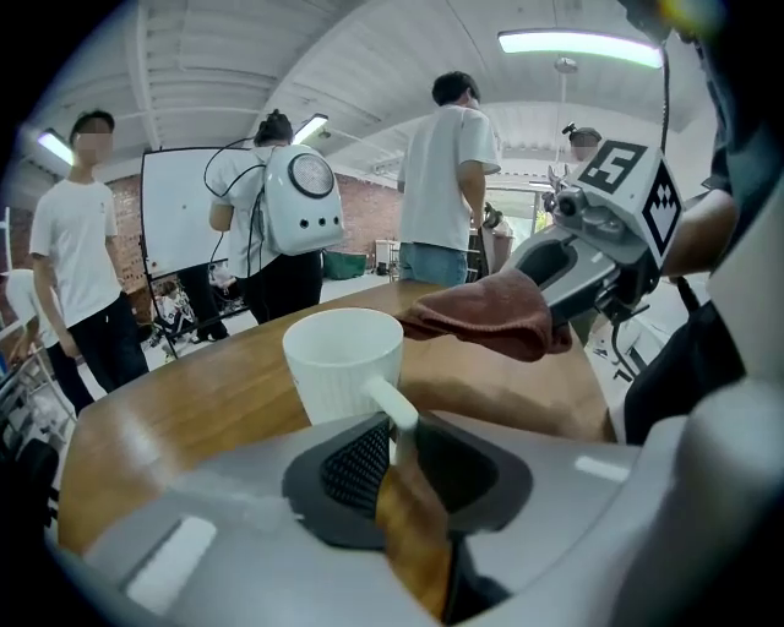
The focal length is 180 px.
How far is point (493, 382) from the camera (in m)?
0.207
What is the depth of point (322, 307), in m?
0.436
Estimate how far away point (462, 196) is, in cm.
62.3
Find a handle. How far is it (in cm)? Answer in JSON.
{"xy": [390, 410], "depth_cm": 10.0}
